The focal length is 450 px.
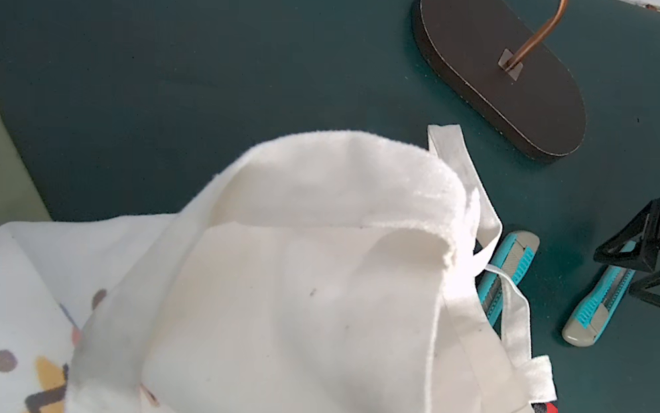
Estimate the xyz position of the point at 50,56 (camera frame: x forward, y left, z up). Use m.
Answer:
(0.324, 0.162, 0.082)

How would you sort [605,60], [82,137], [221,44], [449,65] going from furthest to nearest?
[605,60] → [449,65] → [221,44] → [82,137]

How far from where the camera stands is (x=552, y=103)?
0.433 meters

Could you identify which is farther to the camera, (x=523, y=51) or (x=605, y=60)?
(x=605, y=60)

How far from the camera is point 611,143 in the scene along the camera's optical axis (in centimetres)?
47.5

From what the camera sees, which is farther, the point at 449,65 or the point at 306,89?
the point at 449,65

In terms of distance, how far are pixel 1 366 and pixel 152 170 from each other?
140 mm

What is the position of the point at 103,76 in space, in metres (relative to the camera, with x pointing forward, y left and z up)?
(0.329, 0.136, 0.074)

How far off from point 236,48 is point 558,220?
321 millimetres

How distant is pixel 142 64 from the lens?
0.339 metres

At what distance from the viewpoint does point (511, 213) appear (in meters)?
0.398

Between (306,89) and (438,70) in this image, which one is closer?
(306,89)

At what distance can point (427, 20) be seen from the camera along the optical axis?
1.346ft

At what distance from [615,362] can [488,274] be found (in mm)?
183

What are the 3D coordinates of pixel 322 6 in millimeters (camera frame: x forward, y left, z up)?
(400, 1, 153)

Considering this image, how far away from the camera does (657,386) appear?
39.1 centimetres

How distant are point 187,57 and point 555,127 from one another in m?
0.332

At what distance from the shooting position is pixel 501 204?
396 mm

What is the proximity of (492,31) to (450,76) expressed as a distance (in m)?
0.077

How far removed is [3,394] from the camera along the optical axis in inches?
7.96

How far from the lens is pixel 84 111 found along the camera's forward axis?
1.044 ft

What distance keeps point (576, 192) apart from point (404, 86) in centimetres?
21.2

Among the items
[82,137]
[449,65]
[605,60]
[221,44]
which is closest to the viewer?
[82,137]
